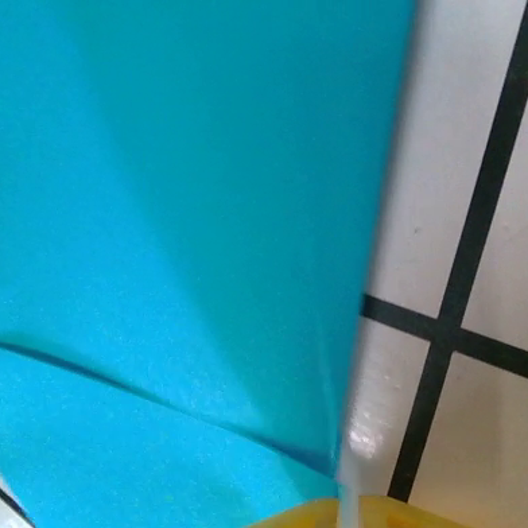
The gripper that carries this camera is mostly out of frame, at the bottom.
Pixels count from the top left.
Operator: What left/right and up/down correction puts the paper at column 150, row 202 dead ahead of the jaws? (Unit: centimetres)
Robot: Slide 4.1 centimeters to the left and 4.7 centimeters up.
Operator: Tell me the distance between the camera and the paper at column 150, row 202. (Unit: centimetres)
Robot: 11.0 centimeters from the camera.
